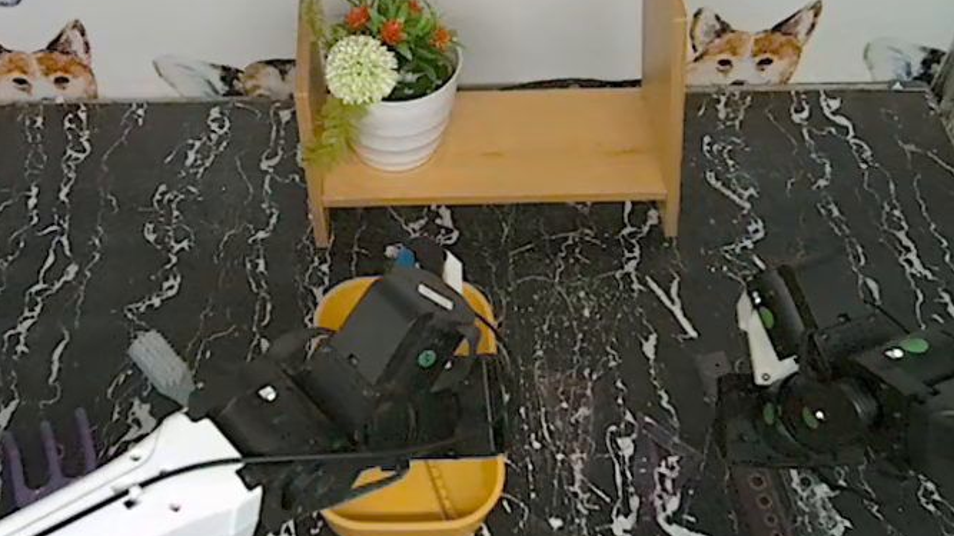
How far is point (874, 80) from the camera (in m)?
1.285
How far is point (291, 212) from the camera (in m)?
1.124
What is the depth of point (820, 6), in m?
1.203
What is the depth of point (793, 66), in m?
1.268
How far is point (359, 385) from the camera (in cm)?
58.8
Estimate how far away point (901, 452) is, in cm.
61.3
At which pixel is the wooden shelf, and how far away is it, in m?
(502, 147), 1.091 m
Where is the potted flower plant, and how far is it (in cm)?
(389, 65), 94.9 cm
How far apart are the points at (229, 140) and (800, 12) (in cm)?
66.3
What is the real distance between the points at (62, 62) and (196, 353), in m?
0.425
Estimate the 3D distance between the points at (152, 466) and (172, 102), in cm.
78.9
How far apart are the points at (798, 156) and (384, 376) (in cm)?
75.9
